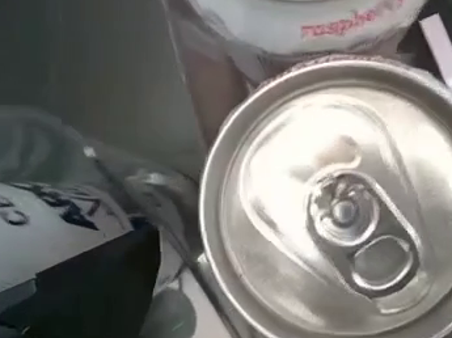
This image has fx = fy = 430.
How does the arm need to move the fingertips, in the gripper frame, to reach the point at pixel 353,210? Give it in cm.

Shift 0.7 centimeters right, 1.8 centimeters up and 1.4 centimeters back.

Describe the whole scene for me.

The shiny round top of a sealed drink can fills much of the right side, and a white item with reddish lettering sits at the top edge. On the left are crinkled clear plastic, something white with dark lettering, and a black angular shape near the bottom. The upper left is a plain dark grey-green area, and the picture is a little blurry.

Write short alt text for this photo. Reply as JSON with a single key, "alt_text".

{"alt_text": "Close-up view of the unopened top of a drink can, with other packaging around it"}

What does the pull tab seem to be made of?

Shiny metal, likely aluminum

